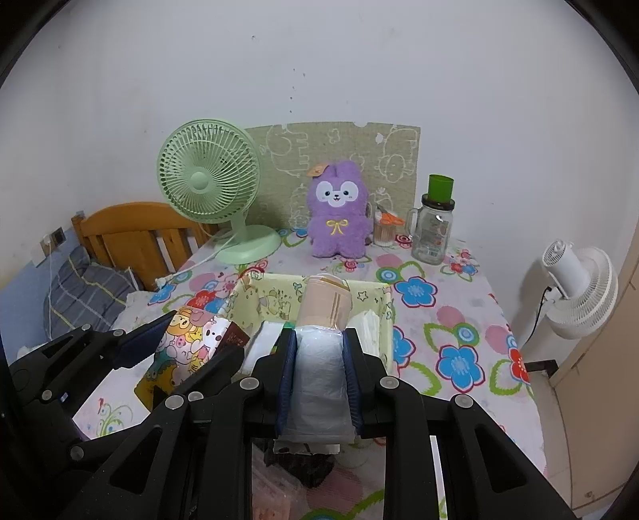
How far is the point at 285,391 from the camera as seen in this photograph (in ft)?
0.259

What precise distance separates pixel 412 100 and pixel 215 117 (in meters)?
0.488

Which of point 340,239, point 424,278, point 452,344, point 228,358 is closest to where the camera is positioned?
point 228,358

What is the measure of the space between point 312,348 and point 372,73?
574 mm

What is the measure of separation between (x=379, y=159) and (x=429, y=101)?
0.642ft

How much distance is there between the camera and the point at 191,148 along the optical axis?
13.97 inches

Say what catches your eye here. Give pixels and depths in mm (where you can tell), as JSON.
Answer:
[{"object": "flowered table", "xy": [451, 332], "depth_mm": 342}, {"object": "white fan", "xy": [579, 292]}]

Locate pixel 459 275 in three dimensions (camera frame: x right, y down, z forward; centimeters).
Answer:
(30.1, 0.2, 46.0)

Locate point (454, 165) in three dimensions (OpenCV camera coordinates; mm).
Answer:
(331, -263, 486)

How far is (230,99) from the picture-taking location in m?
0.477

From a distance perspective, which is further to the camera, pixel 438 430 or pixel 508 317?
pixel 508 317

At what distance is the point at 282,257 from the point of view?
55.2cm

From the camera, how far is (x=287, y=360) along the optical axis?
9.2 centimetres

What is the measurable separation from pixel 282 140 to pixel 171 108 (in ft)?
1.193

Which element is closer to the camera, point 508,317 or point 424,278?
point 424,278

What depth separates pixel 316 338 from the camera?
0.110 meters

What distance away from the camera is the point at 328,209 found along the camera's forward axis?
0.502m

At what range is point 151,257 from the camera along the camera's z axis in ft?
2.606
